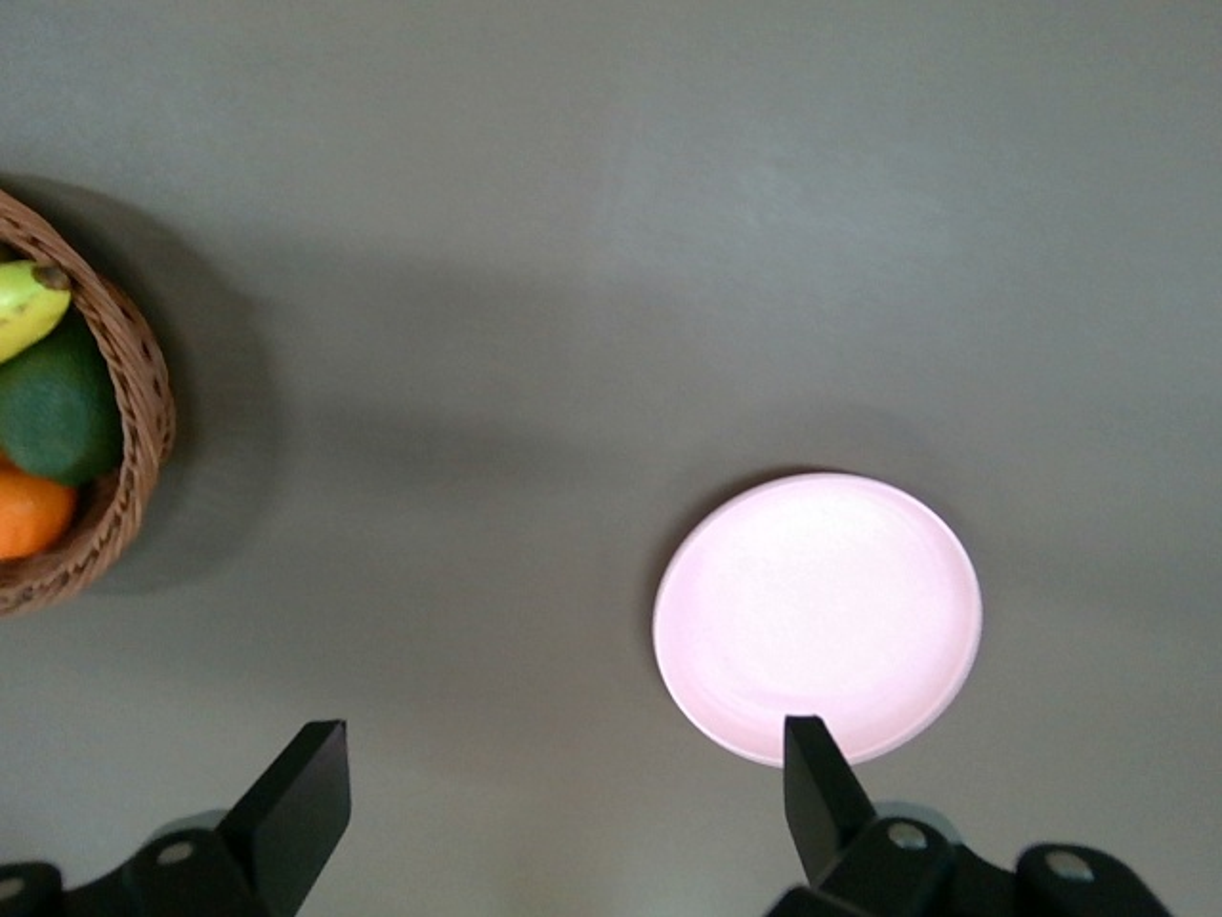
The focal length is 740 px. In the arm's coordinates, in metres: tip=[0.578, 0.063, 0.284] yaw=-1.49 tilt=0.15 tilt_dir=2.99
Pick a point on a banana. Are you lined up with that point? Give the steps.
Banana: pixel (35, 291)
Spot straight below the gripper: (609, 435)
Gap right in the picture: about -0.256 m
Gap up in the picture: about 0.091 m
Picture right, in the arm's axes = (cos(yaw), sin(yaw)) = (cos(-1.49), sin(-1.49)) = (0.081, -0.997)
Picture up, in the arm's axes = (-sin(yaw), cos(yaw)) = (0.997, 0.081)
Move = gap right * picture right + gap up * picture up = -0.256 * (0.081, -0.997) + 0.091 * (0.997, 0.081) = (0.070, 0.263) m
Goal = tip + move = (0.578, 0.063) + (0.070, 0.263) = (0.648, 0.326) m
Distance to move = sqrt(0.070^2 + 0.263^2) = 0.272 m
Lined up (within 0.02 m)? 0.272 >= 0.02, so no
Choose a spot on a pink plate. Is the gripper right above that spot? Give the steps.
Pink plate: pixel (821, 597)
Spot straight below the gripper: (609, 435)
Gap right in the picture: about 0.132 m
Gap up in the picture: about -0.103 m
Picture right, in the arm's axes = (cos(yaw), sin(yaw)) = (cos(-1.49), sin(-1.49)) = (0.081, -0.997)
Picture up, in the arm's axes = (-sin(yaw), cos(yaw)) = (0.997, 0.081)
Move = gap right * picture right + gap up * picture up = 0.132 * (0.081, -0.997) + (-0.103) * (0.997, 0.081) = (-0.092, -0.140) m
Goal = tip + move = (0.578, 0.063) + (-0.092, -0.140) = (0.486, -0.077) m
Distance to move = sqrt((-0.092)^2 + (-0.140)^2) = 0.168 m
Lined up (within 0.02 m)? 0.168 >= 0.02, so no
